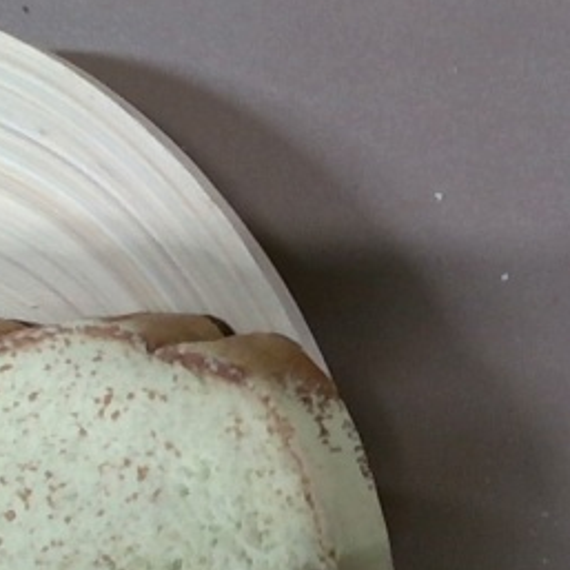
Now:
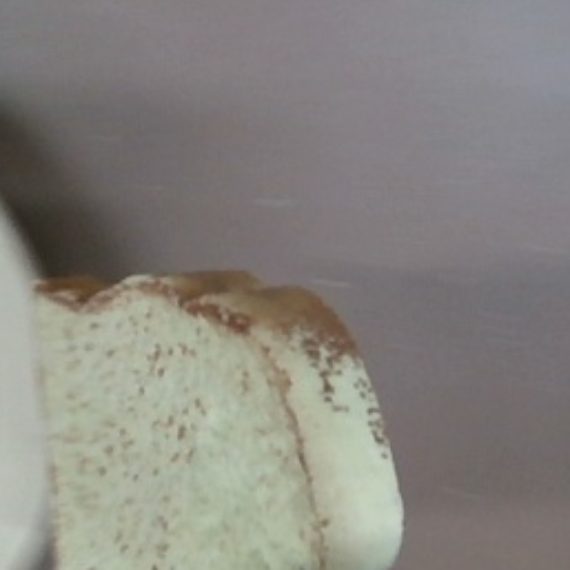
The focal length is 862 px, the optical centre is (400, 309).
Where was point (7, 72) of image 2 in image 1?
[321, 99]
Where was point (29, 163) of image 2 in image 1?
[346, 243]
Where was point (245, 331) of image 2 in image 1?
moved
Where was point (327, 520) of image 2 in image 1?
moved
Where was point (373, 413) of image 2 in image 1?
moved
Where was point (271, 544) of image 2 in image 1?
moved
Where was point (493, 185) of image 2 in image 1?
out of view
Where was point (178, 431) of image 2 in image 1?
moved
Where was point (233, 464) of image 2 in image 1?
moved
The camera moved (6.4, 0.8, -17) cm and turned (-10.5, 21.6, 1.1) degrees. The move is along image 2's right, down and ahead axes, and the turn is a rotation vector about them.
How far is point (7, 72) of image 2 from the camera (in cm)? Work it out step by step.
In image 1: (321, 99)
Lens distortion: small
Corrected for the turn = (321, 99) rotated by (10.5, -21.6, -1.1) degrees = (-63, -113)
Shift in y = -113 - 72 = -185 px
Pixels from centre = -113 - 309 = -422 px
Depth = (focal length * move down - pixels from centre * move ahead) / shift = (862 * 0.8 - (-422) * (-17)) / (-185) = (689.6 - 7174) / (-185) = -6484.4 / (-185) = 35.1 cm
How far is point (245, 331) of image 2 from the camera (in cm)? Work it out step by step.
In image 1: it moved, so can't triangulate
Estimated depth: about 16.0 cm
